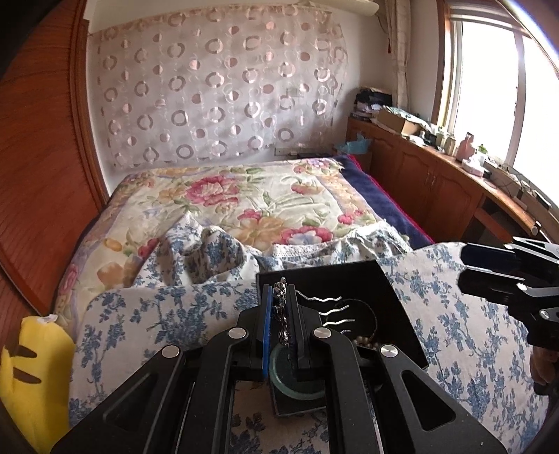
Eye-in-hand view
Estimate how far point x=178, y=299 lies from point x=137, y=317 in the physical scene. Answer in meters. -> Approximately 0.060 m
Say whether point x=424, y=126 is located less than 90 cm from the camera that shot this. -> No
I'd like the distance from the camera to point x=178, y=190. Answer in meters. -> Approximately 1.001 m
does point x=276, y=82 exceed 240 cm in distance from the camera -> No
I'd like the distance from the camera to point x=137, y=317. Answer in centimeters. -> Approximately 20.2 cm
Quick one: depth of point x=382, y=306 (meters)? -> Approximately 0.192 m
